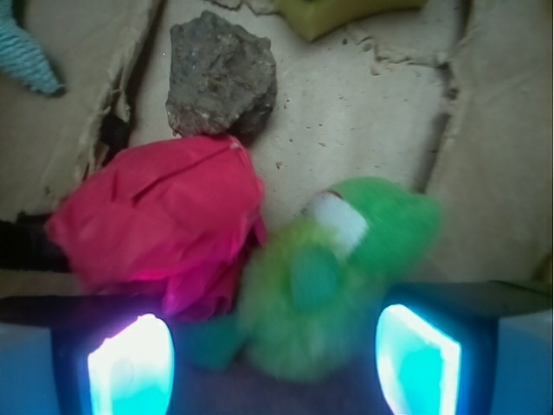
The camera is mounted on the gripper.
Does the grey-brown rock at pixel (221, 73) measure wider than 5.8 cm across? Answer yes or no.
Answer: No
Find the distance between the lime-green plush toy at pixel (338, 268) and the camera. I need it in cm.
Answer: About 7.2 cm
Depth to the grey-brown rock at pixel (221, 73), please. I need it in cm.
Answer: About 7.9 cm
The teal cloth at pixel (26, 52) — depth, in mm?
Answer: About 85 mm
